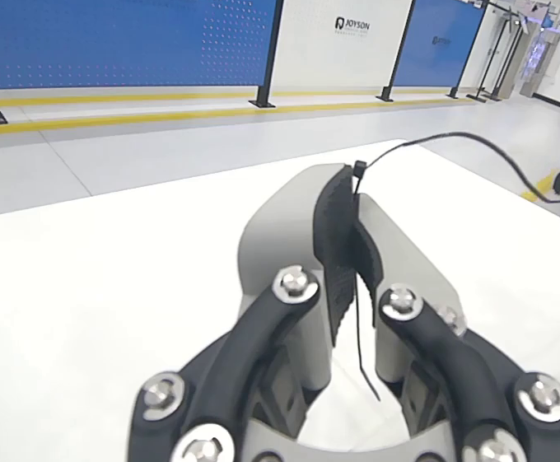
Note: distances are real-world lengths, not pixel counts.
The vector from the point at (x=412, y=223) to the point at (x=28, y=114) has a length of 207.3 centimeters.
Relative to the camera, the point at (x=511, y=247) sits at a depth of 47.9 centimeters.
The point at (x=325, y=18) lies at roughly 260.0 centimeters from the camera.
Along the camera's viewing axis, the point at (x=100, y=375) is 27.3 centimeters out.
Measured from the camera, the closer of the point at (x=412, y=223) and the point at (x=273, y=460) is the point at (x=273, y=460).
